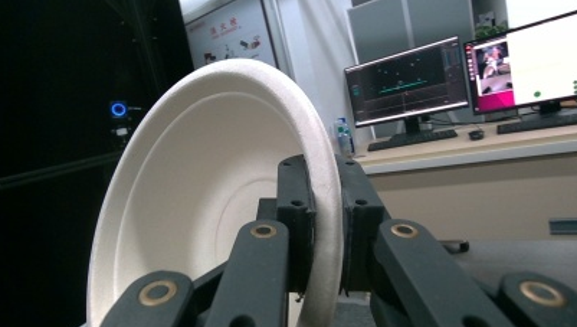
Q1. camera to the spot at (220, 54) distance pls
Give it in centimetres.
A1. ~164cm

Q2. Quick one: depth of the bowl seen at (202, 198), in centimetres?
A2. ~20cm

Q3. In terms of depth, which comes first from the camera: the spot at (117, 85) or the spot at (550, 180)?
A3. the spot at (550, 180)

Q4. Where along the depth axis is the spot at (335, 48), counting from the camera, in centimetres?
A4. ~174cm

Q5. which one is more distant the spot at (497, 189) or the spot at (560, 7)
A5. the spot at (560, 7)

Q6. Report the depth value at the spot at (12, 224). Give it in centimetres.
A6. ~109cm

